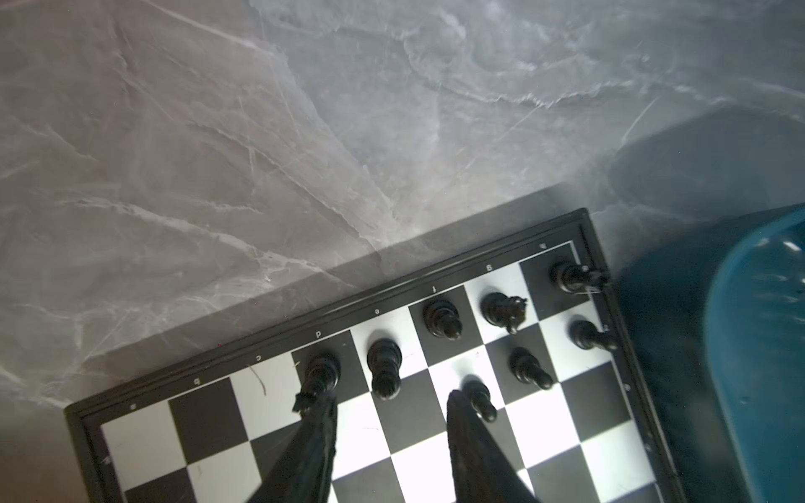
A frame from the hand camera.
The correct sideways move for the gripper to avoid the pawn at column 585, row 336 is to the left.
To line up with the gripper, the board at column 185, row 435 must be moved to the right in this image.
Looking at the image, the pawn is positioned relative to the board at column 185, row 435 in this vertical direction: up.
